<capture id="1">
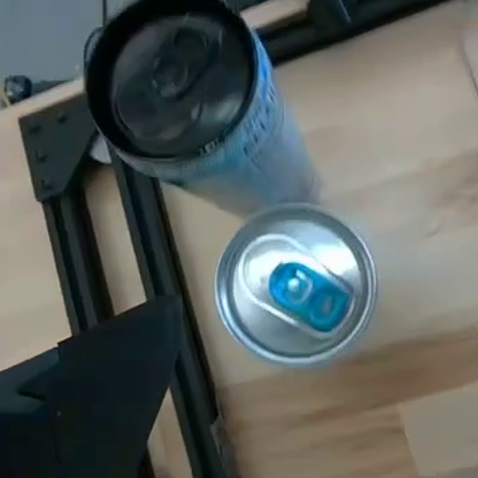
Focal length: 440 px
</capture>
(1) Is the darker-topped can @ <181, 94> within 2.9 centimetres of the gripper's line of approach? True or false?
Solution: false
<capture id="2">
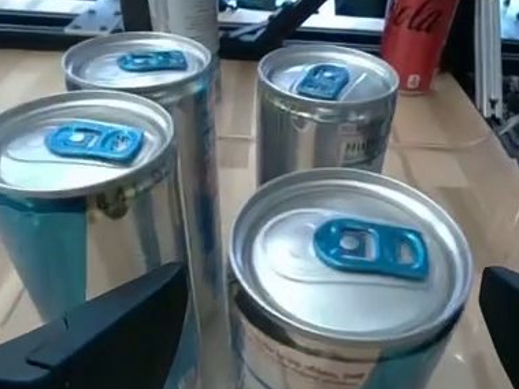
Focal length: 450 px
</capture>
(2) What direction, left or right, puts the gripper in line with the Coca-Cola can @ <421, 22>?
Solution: right
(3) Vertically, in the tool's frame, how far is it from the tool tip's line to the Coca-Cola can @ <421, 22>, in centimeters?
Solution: 8.1 up
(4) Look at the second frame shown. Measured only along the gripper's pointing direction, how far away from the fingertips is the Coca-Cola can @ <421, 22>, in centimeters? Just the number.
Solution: 35.8
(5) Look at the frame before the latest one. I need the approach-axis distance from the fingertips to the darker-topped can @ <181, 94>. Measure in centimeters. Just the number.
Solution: 3.5
